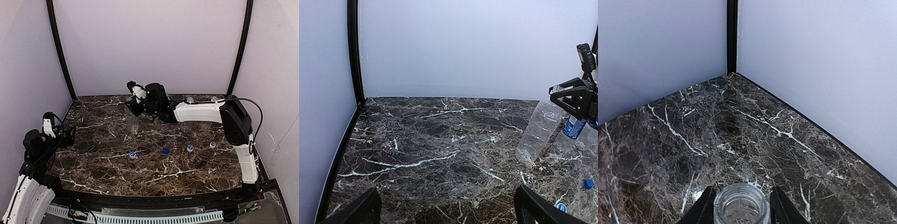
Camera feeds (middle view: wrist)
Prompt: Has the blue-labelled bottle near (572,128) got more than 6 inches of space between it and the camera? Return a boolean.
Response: True

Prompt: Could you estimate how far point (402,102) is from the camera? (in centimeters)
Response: Around 55.3 centimeters.

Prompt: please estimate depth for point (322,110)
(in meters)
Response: Around 0.308 meters.

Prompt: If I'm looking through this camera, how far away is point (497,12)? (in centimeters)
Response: Around 49.2 centimeters.

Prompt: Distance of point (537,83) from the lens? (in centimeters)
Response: Around 69.0 centimeters.

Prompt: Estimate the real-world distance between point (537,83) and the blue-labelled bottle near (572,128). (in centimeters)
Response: Around 39.9 centimeters.

